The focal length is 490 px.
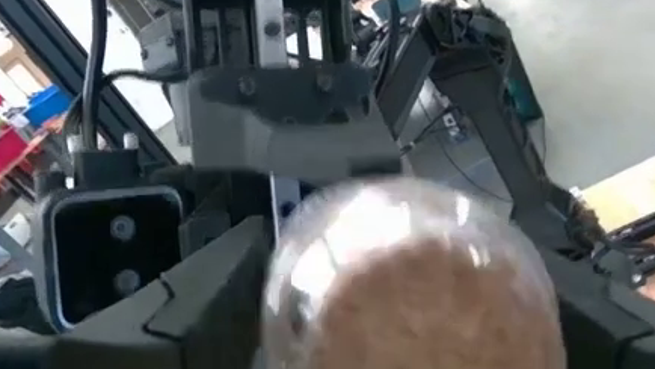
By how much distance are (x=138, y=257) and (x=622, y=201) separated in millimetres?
758

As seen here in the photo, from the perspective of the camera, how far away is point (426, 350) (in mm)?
67

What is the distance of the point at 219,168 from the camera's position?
0.145m

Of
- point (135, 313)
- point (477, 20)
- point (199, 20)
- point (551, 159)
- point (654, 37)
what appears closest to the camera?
point (135, 313)

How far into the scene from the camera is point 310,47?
193 mm

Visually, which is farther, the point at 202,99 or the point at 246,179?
the point at 246,179

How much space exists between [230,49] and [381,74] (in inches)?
7.80

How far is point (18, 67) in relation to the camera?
190.57 inches

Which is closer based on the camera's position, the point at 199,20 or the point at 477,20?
the point at 199,20

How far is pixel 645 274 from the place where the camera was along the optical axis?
24.47 inches

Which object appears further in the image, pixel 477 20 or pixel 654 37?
pixel 654 37

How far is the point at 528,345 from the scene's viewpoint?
67mm

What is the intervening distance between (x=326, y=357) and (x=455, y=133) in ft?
7.624

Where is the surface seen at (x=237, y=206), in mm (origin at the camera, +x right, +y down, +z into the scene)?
(-31, 7, 172)

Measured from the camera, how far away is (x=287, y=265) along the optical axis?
0.256ft

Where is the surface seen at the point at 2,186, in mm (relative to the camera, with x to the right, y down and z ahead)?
(-2625, 16, 3930)

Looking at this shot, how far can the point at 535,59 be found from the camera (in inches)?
114.15

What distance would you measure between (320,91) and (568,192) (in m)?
0.521

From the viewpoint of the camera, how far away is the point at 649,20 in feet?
8.389

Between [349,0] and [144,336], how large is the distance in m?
0.148

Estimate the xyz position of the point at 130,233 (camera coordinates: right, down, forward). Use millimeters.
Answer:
(-70, 17, 174)

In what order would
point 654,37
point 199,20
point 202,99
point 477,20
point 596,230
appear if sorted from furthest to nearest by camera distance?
point 654,37 > point 596,230 > point 477,20 > point 199,20 > point 202,99

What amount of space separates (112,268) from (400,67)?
263mm
